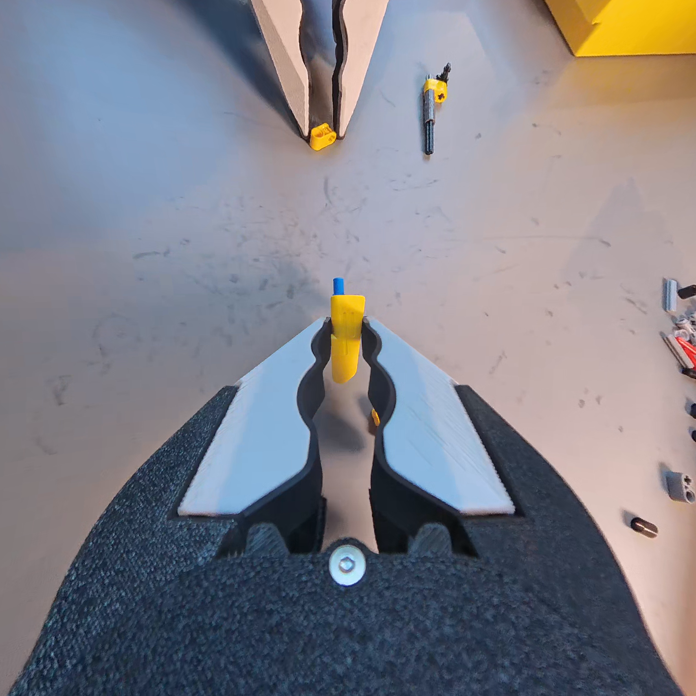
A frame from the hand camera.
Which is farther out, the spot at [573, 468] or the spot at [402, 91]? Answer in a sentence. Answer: Ranking the spot at [573, 468] and the spot at [402, 91] by depth, the farther comes out as the spot at [402, 91].
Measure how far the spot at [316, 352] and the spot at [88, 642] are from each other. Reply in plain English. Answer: Straight-line distance, the spot at [316, 352] to the spot at [88, 642]: 0.083 m.
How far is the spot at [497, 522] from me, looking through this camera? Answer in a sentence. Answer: The camera is separated from the spot at [497, 522] by 0.061 m.
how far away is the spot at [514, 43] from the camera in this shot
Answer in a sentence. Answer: From the lens, the spot at [514, 43] is about 0.255 m away.
